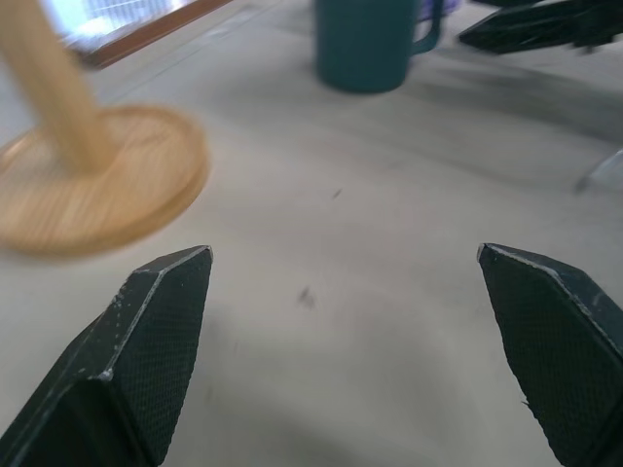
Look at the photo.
Distance from the wooden mug tree located at x=73, y=147 to point x=131, y=336? Reply in plain English. -> That's roughly 16.7 cm.
Give me the depth of point x=167, y=178. Reply in plain English. -> I'd say 20.5 cm.
